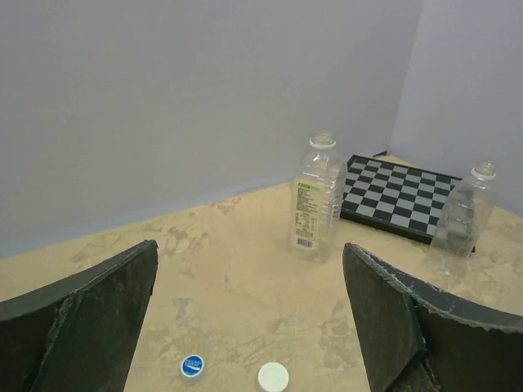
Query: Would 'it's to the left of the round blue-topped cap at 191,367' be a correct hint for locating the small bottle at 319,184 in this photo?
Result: no
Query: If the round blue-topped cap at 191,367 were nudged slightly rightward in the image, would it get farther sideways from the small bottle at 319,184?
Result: no
